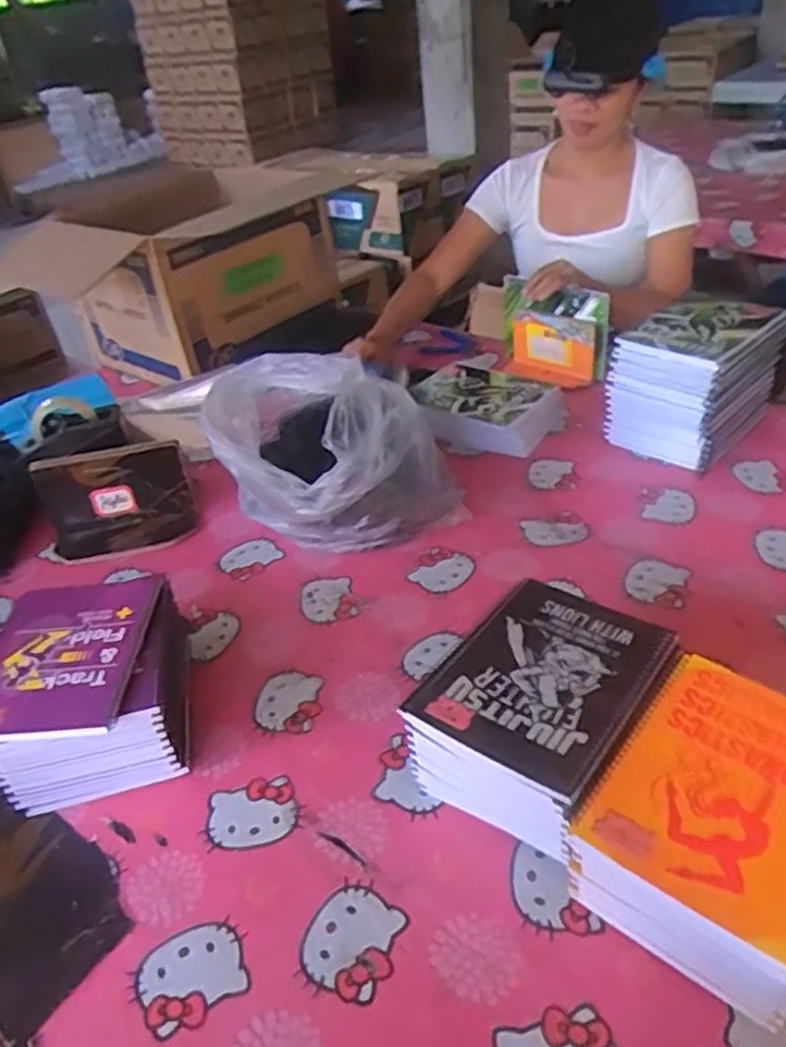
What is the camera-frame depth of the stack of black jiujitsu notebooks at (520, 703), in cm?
66.9
